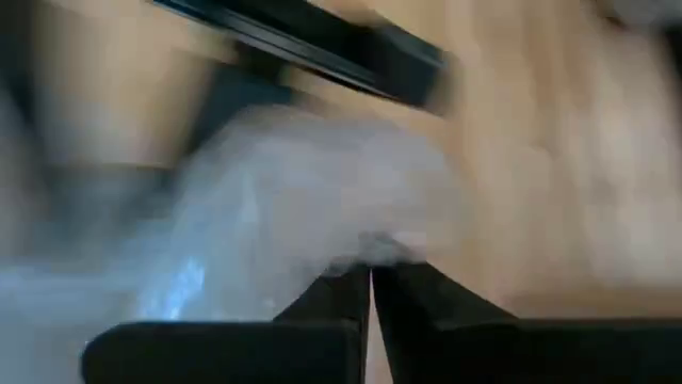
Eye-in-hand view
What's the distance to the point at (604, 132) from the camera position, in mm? Approx. 348 millimetres.
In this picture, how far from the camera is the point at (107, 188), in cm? Approx. 20.1 centimetres.
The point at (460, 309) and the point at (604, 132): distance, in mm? Approx. 386 millimetres.
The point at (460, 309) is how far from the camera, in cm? Approx. 6.1 centimetres.
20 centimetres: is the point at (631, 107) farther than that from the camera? Yep.
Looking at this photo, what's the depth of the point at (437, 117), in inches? Approx. 11.8 inches.
